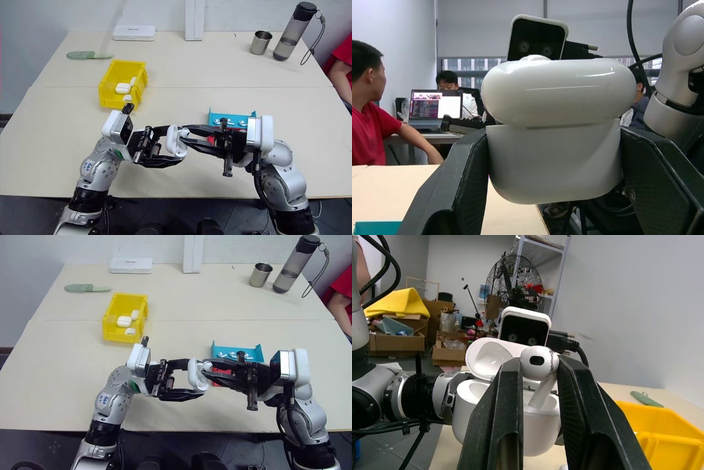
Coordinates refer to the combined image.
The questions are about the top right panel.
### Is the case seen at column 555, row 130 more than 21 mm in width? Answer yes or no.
Yes.

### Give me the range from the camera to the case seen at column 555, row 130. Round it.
Approximately 3 in.

